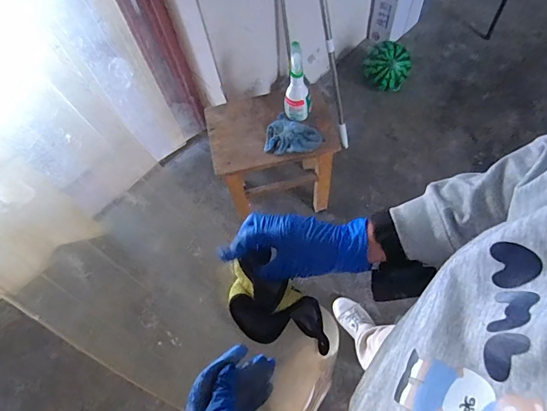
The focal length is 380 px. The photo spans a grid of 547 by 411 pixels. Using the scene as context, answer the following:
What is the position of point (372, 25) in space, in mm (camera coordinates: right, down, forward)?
(440, -805, 1710)

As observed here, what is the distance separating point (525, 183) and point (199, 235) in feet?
4.04

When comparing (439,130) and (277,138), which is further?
(439,130)

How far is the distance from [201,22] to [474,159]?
3.858 ft

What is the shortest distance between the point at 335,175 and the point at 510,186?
1154 mm

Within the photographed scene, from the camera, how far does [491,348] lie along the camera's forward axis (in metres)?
0.20

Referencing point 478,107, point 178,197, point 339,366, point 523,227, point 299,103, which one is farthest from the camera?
point 478,107

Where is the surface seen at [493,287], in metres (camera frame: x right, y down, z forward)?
(0.126, 0.047, 0.219)

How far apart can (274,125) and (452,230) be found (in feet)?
2.57

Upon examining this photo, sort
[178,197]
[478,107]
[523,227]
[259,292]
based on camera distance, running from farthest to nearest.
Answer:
[478,107] > [178,197] > [259,292] > [523,227]

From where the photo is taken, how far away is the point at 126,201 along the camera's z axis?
1367 millimetres

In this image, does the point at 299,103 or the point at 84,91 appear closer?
the point at 299,103

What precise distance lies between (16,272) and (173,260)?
51.7 centimetres

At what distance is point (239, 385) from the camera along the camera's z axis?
41.0cm

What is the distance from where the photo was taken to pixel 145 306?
4.532ft

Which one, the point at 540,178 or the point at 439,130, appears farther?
the point at 439,130

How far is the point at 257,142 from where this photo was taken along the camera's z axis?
42.17 inches

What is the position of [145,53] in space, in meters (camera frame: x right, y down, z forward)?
(-0.420, -0.495, 1.238)

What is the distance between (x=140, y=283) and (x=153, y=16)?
2.958 ft

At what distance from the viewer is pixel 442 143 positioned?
1.56 m

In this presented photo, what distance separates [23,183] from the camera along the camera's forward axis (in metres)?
1.14

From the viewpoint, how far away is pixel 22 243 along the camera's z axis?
1255 mm

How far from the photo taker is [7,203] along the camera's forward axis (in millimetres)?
1144
